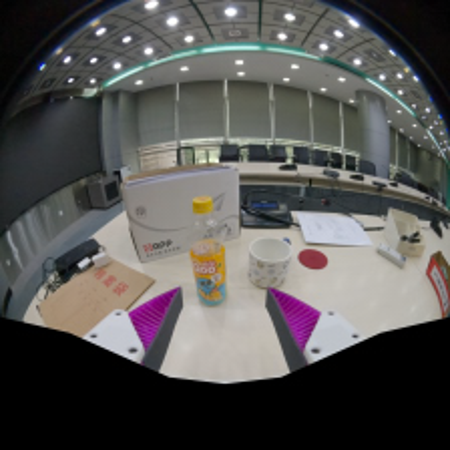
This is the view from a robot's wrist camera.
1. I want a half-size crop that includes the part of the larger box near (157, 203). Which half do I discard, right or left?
Right.
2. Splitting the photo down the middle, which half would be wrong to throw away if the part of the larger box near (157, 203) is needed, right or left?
Left.
